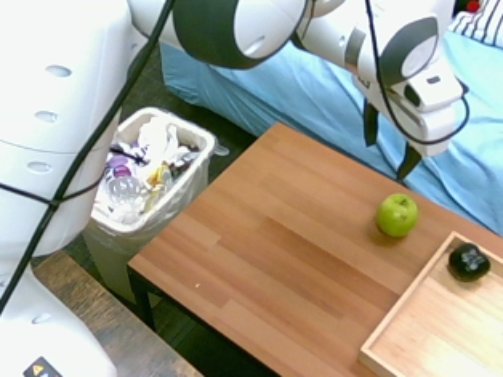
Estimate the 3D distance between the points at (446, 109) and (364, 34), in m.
0.18
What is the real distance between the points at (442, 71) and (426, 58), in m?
0.08
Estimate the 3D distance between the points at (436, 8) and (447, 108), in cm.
14.4
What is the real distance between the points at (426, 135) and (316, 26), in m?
0.22
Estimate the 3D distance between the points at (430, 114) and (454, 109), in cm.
3.7
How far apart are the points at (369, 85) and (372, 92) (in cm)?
1.2
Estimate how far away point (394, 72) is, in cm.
76.2
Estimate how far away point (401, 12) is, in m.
0.75
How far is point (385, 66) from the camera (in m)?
0.75
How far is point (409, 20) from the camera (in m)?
0.75
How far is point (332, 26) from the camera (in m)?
0.78
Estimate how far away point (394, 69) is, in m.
0.76
